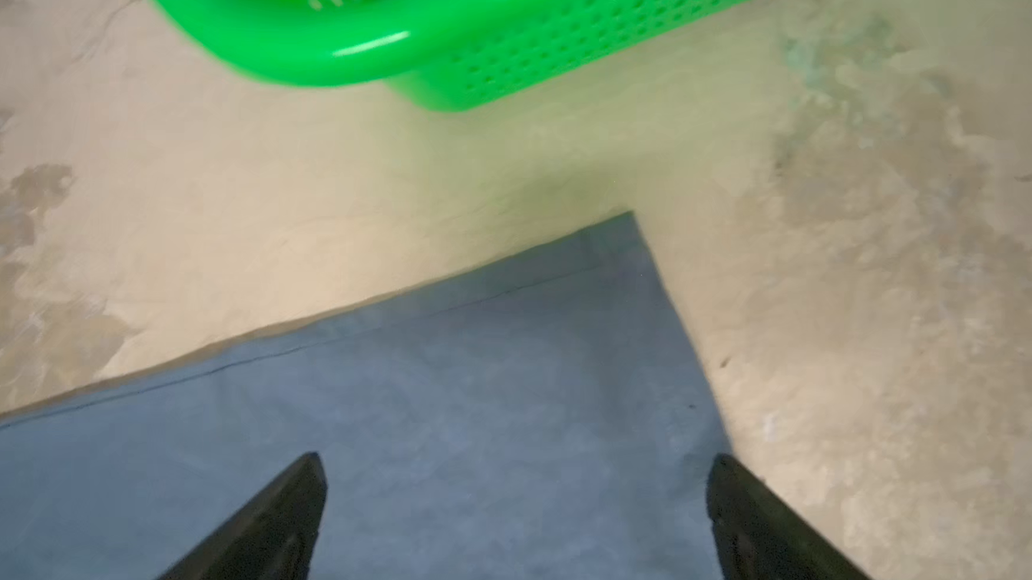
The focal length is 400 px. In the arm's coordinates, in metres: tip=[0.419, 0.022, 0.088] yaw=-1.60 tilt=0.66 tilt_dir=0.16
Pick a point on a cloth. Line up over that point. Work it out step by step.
Cloth: at (502, 408)
Where the gripper would land: (536, 428)
Gap right in the image ≈ -0.014 m
Gap up in the image ≈ 0.008 m
Image right, in the arm's axes = (cos(yaw), sin(yaw)) = (cos(-1.60), sin(-1.60)) = (-0.029, -1.000)
Image up, in the arm's axes = (-sin(yaw), cos(yaw)) = (1.000, -0.029)
Move = gap right × image right + gap up × image up = -0.014 × (-0.029, -1.000) + 0.008 × (1.000, -0.029) = (0.008, 0.014) m
Target = tip + move = (0.419, 0.022) + (0.008, 0.014) = (0.427, 0.036) m
Length of the move = √(0.008² + 0.014²) = 0.016 m
Lined up before moving (within 0.02 m)? 0.016 < 0.02, so yes
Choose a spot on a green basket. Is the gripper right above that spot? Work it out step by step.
Green basket: at (462, 6)
Where the gripper would land: (536, 428)
Gap right in the image ≈ -0.006 m
Gap up in the image ≈ 0.095 m
Image right, in the arm's axes = (cos(yaw), sin(yaw)) = (cos(-1.60), sin(-1.60)) = (-0.029, -1.000)
Image up, in the arm's axes = (-sin(yaw), cos(yaw)) = (1.000, -0.029)
Move = gap right × image right + gap up × image up = -0.006 × (-0.029, -1.000) + 0.095 × (1.000, -0.029) = (0.095, 0.003) m
Target = tip + move = (0.419, 0.022) + (0.095, 0.003) = (0.514, 0.025) m
Length of the move = √(0.095² + 0.003²) = 0.095 m
Lined up (within 0.02 m)? 0.095 ≥ 0.02, so no
